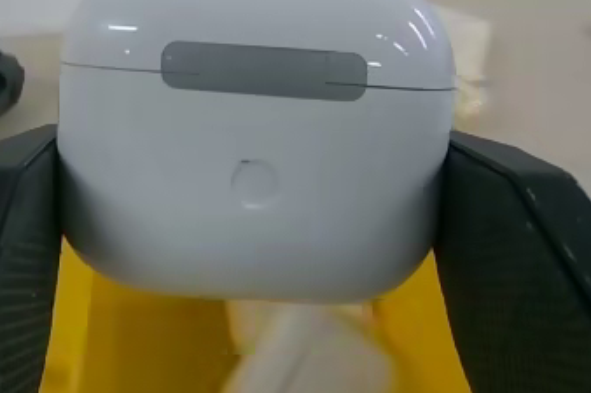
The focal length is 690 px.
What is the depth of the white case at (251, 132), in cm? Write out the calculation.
Actual span ~ 5.0 cm
Edges: (60, 124), (446, 141)
Span in pixels = sqrt((446 - 60)**2 + (141 - 124)**2) = 386 px
Distance = focal length * actual span / span in pixels = 690 * 5.0 / 386 = 8.9 cm
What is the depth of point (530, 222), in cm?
6.8
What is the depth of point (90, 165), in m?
0.090
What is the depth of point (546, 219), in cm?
6.7
